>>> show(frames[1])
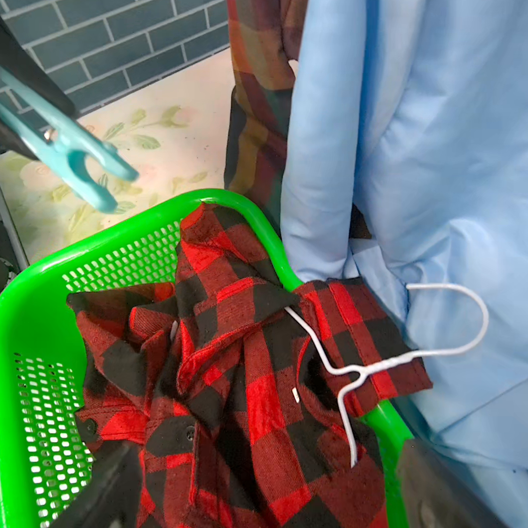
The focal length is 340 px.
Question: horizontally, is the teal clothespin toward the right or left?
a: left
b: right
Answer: a

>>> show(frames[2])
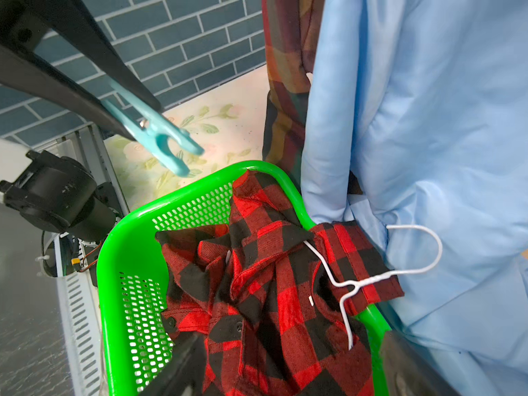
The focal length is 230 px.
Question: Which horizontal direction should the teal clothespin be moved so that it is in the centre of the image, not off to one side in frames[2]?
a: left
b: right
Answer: b

